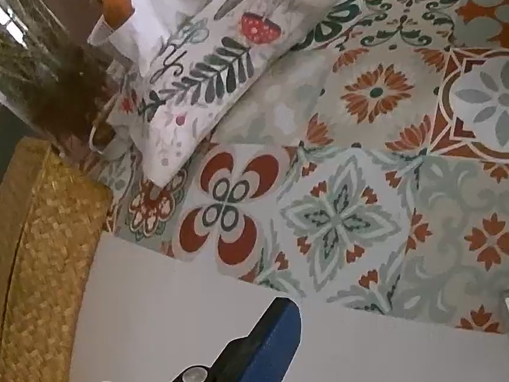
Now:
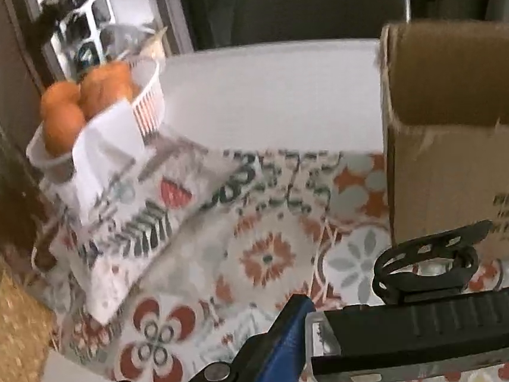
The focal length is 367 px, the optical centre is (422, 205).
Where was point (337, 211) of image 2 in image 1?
[464, 40]
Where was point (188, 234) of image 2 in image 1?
[275, 75]
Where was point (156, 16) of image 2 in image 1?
out of view
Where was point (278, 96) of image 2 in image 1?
out of view
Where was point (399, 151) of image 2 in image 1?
out of view
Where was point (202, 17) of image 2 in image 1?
out of view
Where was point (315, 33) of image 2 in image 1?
out of view
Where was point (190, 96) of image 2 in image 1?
out of view
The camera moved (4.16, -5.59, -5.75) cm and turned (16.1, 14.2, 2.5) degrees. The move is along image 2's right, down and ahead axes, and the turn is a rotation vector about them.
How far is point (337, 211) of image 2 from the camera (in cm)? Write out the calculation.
Same point in image 1: (464, 40)
Lens distortion: too large to triangulate
Estimated depth ≈ 35.2 cm
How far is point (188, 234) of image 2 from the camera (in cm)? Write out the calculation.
Same point in image 1: (275, 75)
Lens distortion: too large to triangulate
Estimated depth ≈ 32.4 cm
